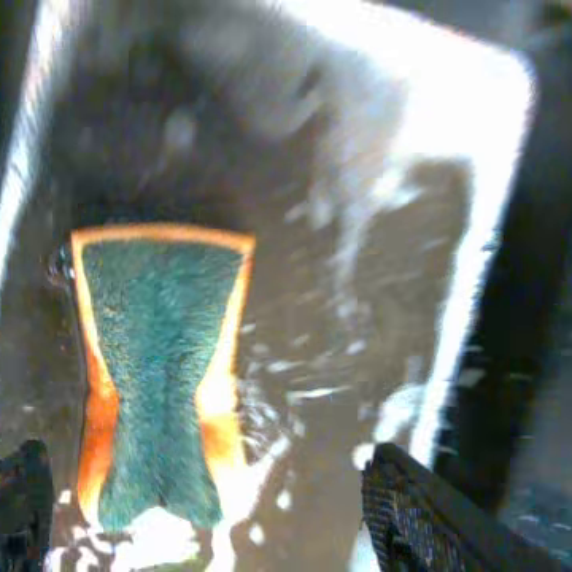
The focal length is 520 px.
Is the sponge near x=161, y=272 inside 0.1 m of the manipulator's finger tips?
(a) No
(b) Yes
(b) Yes

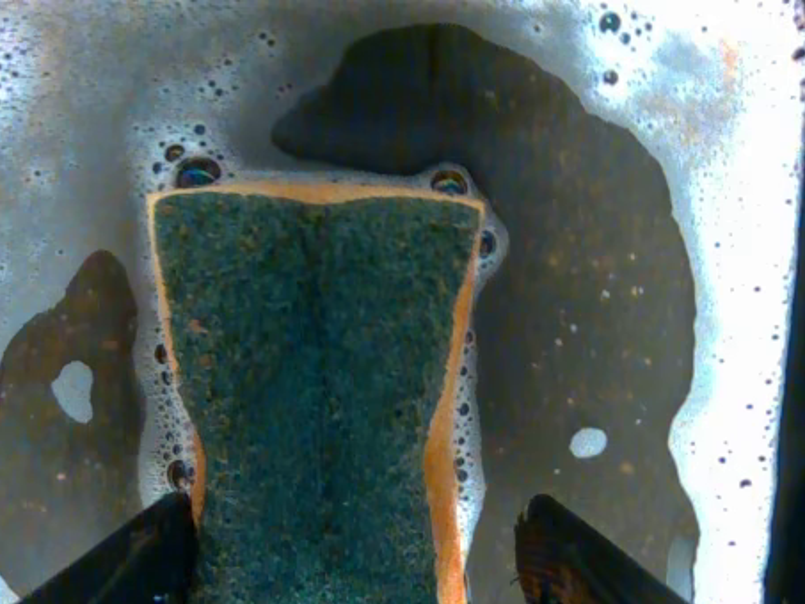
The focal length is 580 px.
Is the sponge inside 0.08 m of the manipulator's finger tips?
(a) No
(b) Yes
(b) Yes

